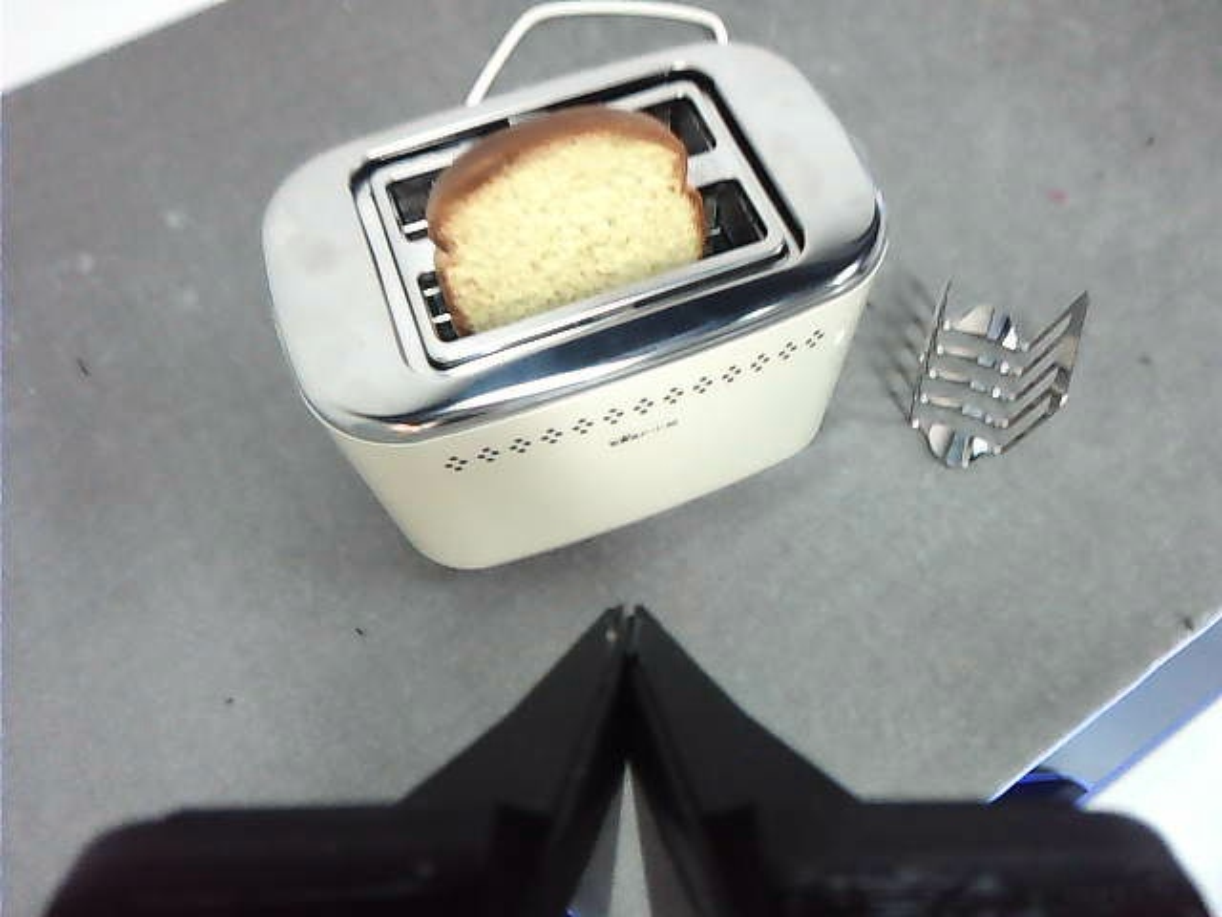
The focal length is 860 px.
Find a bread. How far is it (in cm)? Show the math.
Pixel: (566, 209)
Edges: (436, 249), (686, 166)
Apparent span = sqrt((686 - 436)^2 + (249 - 166)^2) = 263 px
Physical span ≈ 10.2 cm
Distance = focal length * physical span / apparent span = 860 * 10.2 / 263 = 33.4 cm
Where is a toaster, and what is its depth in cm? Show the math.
Pixel: (516, 440)
Edges: (342, 449), (833, 115)
Apparent span = sqrt((833 - 342)^2 + (449 - 115)^2) = 594 px
Physical span ≈ 24.8 cm
Distance = focal length * physical span / apparent span = 860 * 24.8 / 594 = 35.9 cm
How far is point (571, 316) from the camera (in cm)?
32.7
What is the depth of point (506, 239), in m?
0.336
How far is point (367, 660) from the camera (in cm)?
46.5
